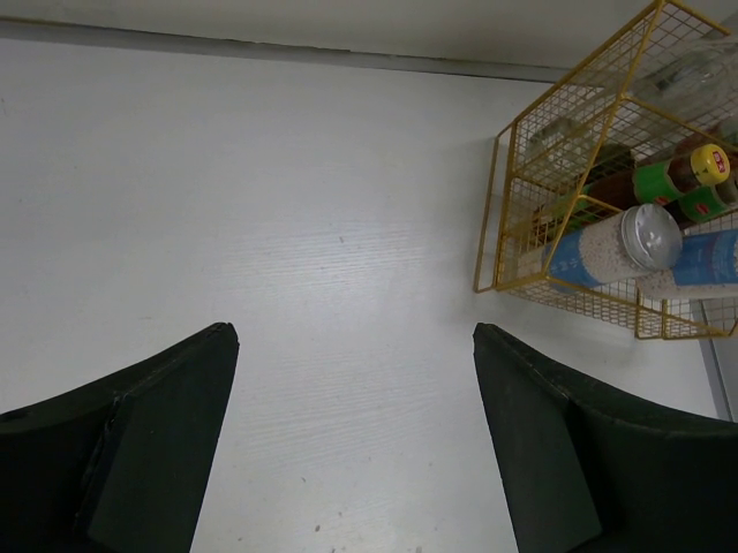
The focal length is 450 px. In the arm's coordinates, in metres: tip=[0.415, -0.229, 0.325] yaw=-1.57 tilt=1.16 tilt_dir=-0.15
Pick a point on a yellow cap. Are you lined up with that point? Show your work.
Yellow cap: at (710, 166)
Going straight down, the gripper lands at: (261, 372)
Offset right in the image ≈ 0.320 m
Offset up in the image ≈ 0.154 m
Image right, in the arm's axes = (cos(yaw), sin(yaw)) = (cos(-1.57), sin(-1.57)) = (0.001, -1.000)
Image up, in the arm's axes = (-sin(yaw), cos(yaw)) = (1.000, 0.001)
Move = offset right · image right + offset up · image up = 0.320 · (0.001, -1.000) + 0.154 · (1.000, 0.001) = (0.154, -0.320) m
Target = tip + move = (0.415, -0.229) + (0.154, -0.320) = (0.569, -0.549) m
Length of the move = √(0.154² + (-0.320)²) = 0.355 m
Lined up (within 0.02 m)? 0.355 ≥ 0.02, so no
